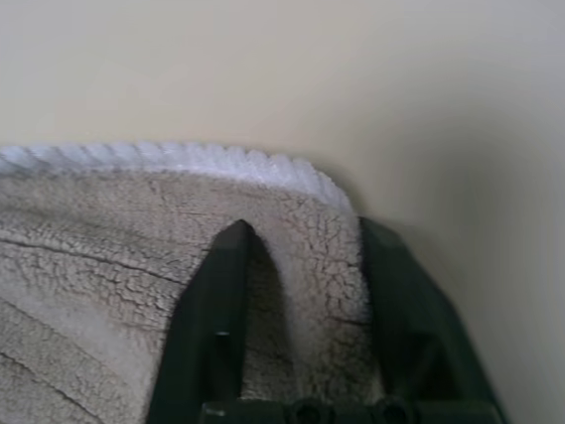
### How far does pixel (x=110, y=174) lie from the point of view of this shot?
The range from the camera to pixel (x=110, y=174) is 6.1 inches.

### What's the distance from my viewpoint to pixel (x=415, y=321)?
Relative to the camera, pixel (x=415, y=321) sits at a depth of 3.4 inches.

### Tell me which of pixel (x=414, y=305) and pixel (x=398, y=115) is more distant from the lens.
Of the two, pixel (x=414, y=305) and pixel (x=398, y=115), the farther is pixel (x=398, y=115).

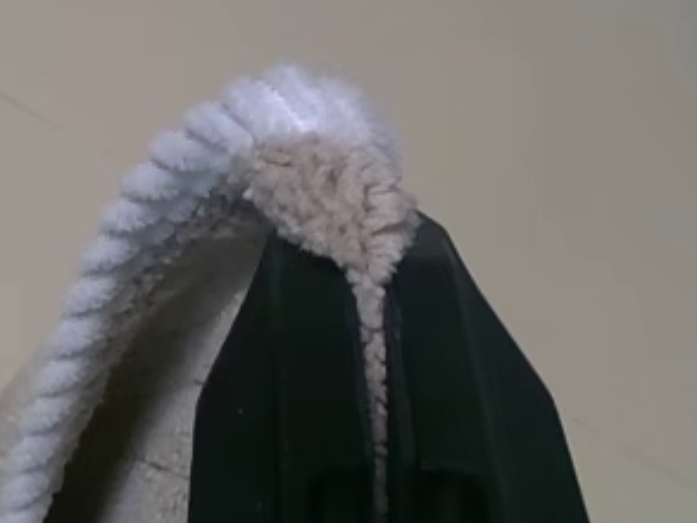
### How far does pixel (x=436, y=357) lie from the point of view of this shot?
The range from the camera to pixel (x=436, y=357) is 3.8 inches.

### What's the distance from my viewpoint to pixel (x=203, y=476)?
Relative to the camera, pixel (x=203, y=476) sits at a depth of 3.3 inches.

